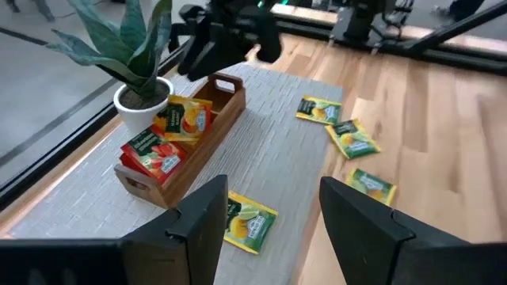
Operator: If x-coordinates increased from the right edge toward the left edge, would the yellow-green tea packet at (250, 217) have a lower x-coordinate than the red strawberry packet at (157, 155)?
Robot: yes
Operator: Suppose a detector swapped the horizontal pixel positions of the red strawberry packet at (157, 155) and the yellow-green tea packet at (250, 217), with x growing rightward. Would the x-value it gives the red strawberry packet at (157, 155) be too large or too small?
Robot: too large
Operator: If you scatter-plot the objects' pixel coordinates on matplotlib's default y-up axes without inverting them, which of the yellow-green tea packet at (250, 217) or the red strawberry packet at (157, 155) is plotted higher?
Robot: the yellow-green tea packet
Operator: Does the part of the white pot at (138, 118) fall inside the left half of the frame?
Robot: yes
